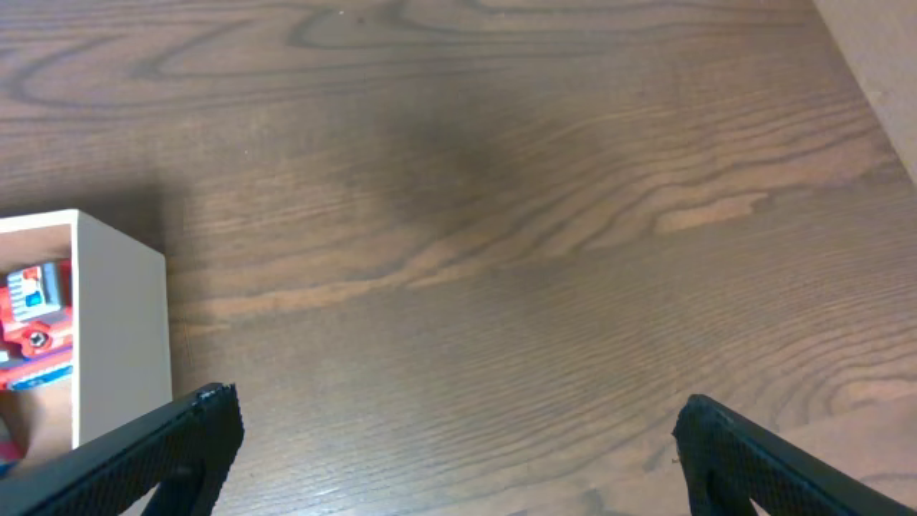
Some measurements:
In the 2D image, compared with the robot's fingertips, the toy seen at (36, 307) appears higher.
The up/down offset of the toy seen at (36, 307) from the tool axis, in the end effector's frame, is 0.07 m down.
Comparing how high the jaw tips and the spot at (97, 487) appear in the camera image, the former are higher.
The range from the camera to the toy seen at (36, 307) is 0.27 m.
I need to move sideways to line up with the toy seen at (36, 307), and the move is 0.25 m left.
